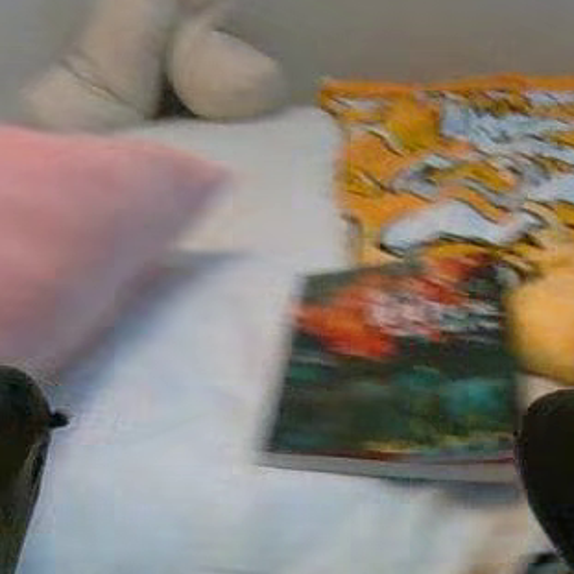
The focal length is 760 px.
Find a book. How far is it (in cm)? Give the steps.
Pixel: (399, 370)
Endpoints: (284, 363), (515, 370)
Size in the image = √((515 − 284)² + (370 − 363)²) = 231 px
Actual size ≈ 13.4 cm
Distance from the camera = focal length × actual size / size in the image = 760 × 13.4 / 231 = 44.1 cm
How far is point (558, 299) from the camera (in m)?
0.461
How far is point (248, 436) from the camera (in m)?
0.420
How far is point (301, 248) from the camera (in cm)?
67.9
